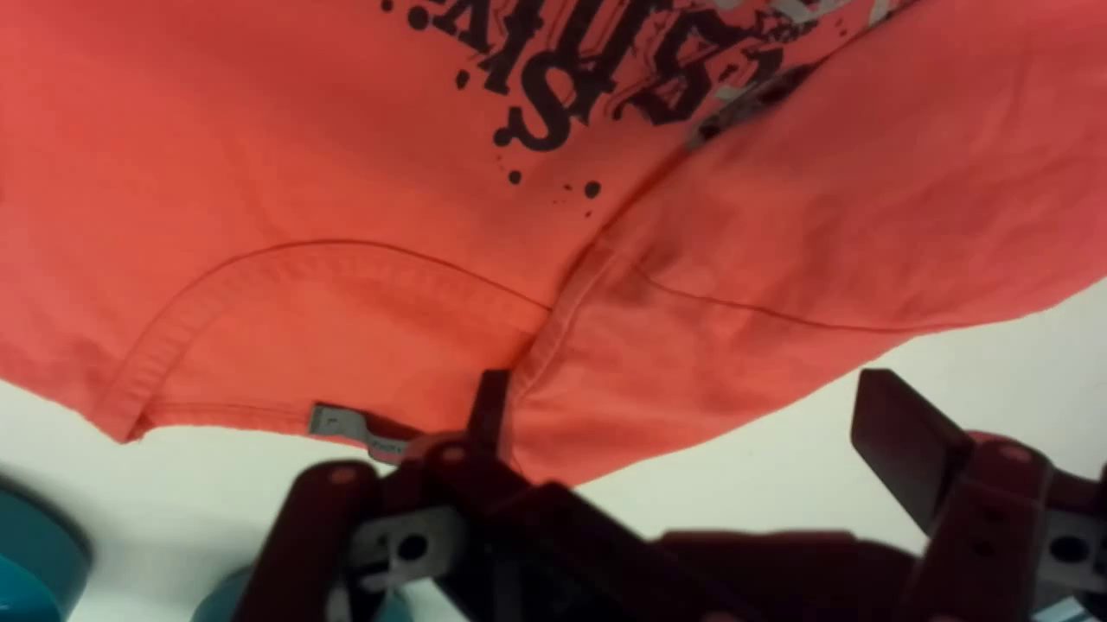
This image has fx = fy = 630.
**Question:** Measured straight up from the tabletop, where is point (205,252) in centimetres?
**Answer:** 0.0 centimeters

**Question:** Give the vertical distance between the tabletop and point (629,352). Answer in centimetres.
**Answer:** 1.6 centimeters

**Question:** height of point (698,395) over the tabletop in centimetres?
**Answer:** 2.2 centimeters

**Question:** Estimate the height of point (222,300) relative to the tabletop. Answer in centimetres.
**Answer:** 0.0 centimeters

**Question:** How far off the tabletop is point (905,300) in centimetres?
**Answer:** 2.1 centimeters

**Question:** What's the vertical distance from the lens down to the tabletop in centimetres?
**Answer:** 17.3 centimeters

